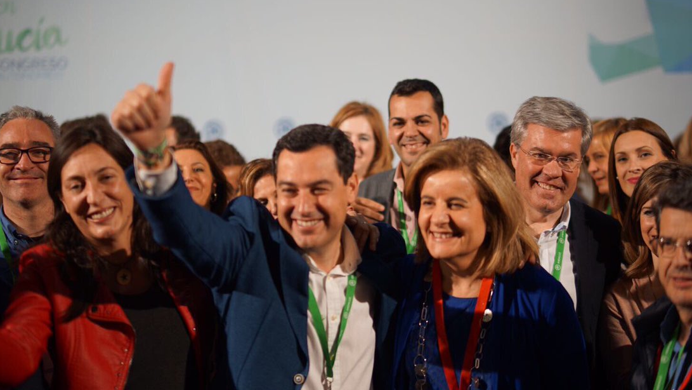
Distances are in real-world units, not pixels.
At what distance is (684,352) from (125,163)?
1.85 meters

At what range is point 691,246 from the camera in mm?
2131

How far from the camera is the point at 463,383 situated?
2.43m

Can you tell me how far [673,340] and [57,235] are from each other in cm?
197

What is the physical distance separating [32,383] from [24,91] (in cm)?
499

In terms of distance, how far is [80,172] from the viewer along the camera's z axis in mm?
2357

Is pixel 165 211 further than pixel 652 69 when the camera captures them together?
No

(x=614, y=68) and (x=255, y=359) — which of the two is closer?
(x=255, y=359)

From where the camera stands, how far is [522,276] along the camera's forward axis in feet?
8.43

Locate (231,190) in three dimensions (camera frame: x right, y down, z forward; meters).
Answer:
(-0.60, -0.02, 3.86)

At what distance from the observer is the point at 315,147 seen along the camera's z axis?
8.19 feet

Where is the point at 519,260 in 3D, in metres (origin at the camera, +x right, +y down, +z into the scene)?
(0.60, 0.23, 2.57)

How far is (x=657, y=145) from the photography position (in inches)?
143

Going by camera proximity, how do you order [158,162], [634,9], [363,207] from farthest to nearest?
[634,9] → [363,207] → [158,162]

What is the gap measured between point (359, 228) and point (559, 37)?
13.0ft

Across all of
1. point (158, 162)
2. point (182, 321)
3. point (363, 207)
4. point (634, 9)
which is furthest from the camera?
point (634, 9)

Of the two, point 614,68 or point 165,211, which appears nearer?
point 165,211

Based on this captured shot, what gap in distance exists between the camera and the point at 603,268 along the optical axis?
3.13 metres

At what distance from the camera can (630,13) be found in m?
6.00

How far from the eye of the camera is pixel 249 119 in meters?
6.44

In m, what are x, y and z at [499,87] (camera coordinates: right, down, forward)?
(1.27, -0.88, 6.11)

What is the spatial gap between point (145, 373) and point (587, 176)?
404 centimetres

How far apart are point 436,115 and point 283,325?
2.39 metres
